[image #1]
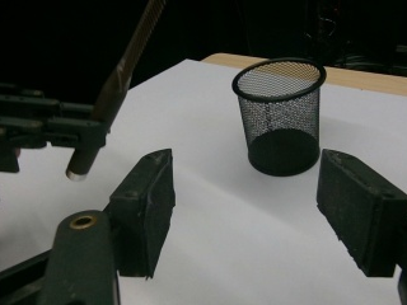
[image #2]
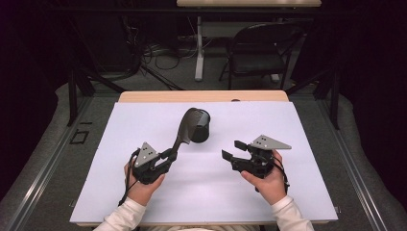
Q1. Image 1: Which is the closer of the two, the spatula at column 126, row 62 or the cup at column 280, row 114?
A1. The spatula.

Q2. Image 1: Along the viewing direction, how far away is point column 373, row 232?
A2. Approx. 6.8 cm.

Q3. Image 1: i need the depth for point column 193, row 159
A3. Approx. 35.4 cm.

